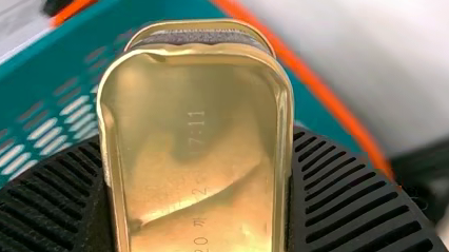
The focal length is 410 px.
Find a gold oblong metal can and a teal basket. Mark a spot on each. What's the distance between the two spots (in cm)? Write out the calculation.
Gold oblong metal can: at (196, 102), depth ≈ 10.0 cm
Teal basket: at (30, 109), depth ≈ 31.4 cm
Gap in the image plane ≈ 14.7 cm
Depth gap = 31.4 - 10.0 = 21.4 cm
Distance = √(gap in the image plane² + depth gap²) = √(14.7² + 21.4²) = 26.0 cm
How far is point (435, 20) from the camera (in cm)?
38.4
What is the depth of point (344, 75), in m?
0.517
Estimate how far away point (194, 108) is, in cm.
10.0
